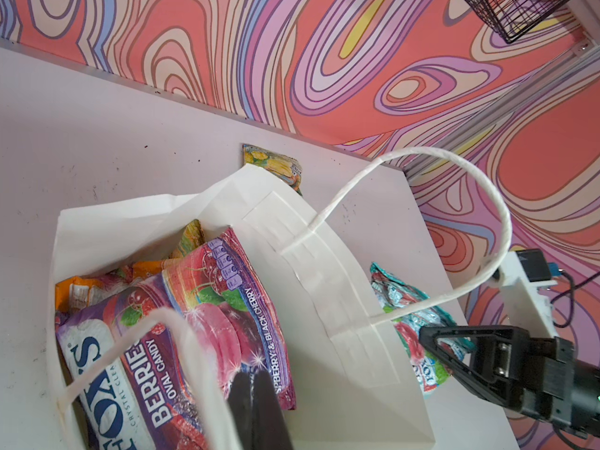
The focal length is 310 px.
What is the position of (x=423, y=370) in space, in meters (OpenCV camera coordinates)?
(0.122, 0.139, 0.356)

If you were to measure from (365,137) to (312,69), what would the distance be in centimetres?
27.2

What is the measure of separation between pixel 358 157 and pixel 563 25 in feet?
1.473

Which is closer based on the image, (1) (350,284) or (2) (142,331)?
(2) (142,331)

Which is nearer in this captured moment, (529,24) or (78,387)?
(78,387)

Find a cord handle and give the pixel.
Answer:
(507, 230)

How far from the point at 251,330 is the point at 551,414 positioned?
0.259 meters

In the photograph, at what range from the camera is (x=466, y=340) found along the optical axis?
35.6 cm

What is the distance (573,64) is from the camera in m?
0.765

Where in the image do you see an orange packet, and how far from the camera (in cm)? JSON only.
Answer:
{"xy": [85, 290], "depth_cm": 21.1}

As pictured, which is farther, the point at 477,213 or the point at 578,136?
the point at 477,213

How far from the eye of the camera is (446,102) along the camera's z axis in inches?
32.40

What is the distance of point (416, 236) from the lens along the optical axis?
85.5cm

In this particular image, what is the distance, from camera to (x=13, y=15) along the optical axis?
382 mm

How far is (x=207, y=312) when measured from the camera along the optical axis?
21.5 centimetres

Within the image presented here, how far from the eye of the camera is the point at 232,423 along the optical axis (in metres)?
0.071

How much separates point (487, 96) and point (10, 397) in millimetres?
1025

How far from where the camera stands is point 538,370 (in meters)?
0.317

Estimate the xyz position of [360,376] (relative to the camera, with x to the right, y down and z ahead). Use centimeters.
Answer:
(4.1, 10.2, 24.3)
